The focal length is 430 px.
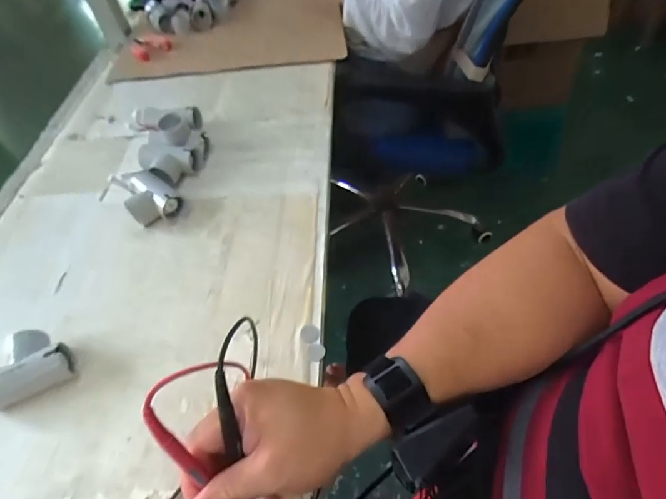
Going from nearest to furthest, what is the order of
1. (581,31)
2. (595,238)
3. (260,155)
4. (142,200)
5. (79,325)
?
(595,238), (79,325), (142,200), (260,155), (581,31)

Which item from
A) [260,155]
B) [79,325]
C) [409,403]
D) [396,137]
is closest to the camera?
[409,403]

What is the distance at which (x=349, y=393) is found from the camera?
308 mm

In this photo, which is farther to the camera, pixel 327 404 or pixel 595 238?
pixel 595 238

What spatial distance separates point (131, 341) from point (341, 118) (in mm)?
703

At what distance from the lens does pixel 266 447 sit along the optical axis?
10.86 inches

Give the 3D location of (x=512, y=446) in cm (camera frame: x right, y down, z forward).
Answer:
(13.9, 15.3, 31.6)

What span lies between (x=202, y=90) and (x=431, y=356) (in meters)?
0.575

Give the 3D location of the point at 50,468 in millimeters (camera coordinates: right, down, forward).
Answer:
(-233, 182, 360)

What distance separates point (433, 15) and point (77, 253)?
26.56 inches

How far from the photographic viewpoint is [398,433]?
0.978 feet

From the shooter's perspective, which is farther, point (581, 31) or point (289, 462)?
point (581, 31)

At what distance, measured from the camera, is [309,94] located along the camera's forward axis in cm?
68.8

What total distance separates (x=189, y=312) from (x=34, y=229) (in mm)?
251

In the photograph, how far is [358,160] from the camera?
1.058 metres

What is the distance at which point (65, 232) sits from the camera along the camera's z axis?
53.7cm

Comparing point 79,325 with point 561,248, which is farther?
point 79,325

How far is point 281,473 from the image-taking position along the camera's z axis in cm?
27.2

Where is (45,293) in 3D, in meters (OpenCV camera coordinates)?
(-0.307, 0.048, 0.476)

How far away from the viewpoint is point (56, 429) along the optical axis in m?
0.380

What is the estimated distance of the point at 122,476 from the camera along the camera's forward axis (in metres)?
0.349

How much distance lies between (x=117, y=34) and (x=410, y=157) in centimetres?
64.9

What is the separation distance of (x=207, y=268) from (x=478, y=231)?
43.44 inches
